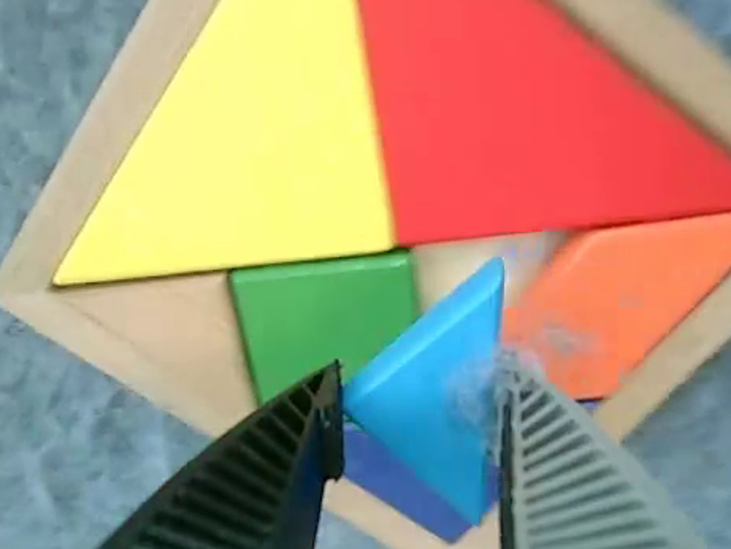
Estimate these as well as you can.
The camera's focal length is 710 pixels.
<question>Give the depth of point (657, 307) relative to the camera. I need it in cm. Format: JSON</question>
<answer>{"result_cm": 13.2}</answer>
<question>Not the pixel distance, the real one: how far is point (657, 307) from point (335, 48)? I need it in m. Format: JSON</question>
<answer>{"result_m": 0.075}</answer>
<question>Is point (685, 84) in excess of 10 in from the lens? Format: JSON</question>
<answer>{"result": false}</answer>
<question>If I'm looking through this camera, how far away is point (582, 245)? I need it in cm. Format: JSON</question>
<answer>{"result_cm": 12.8}</answer>
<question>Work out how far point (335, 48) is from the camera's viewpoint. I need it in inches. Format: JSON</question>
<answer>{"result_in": 4.7}</answer>
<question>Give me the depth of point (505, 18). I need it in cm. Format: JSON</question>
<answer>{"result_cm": 11.6}</answer>
